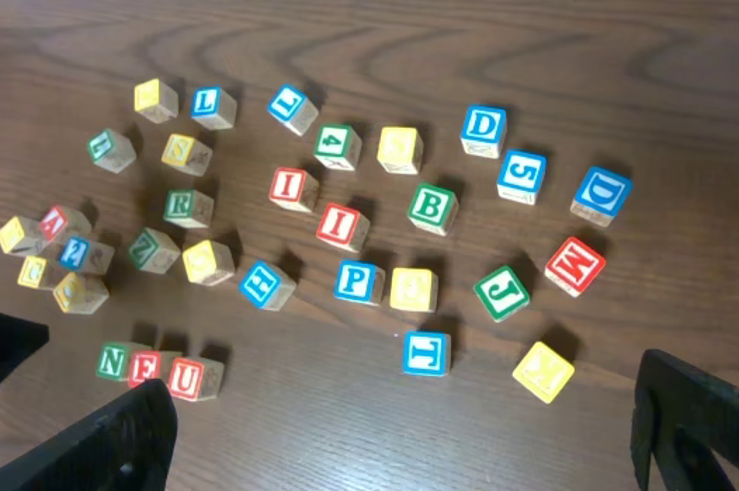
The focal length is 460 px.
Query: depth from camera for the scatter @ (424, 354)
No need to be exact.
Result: 33 cm
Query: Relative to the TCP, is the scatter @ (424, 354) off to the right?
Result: yes
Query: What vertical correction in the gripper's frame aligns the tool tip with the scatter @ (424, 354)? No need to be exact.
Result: 14 cm down
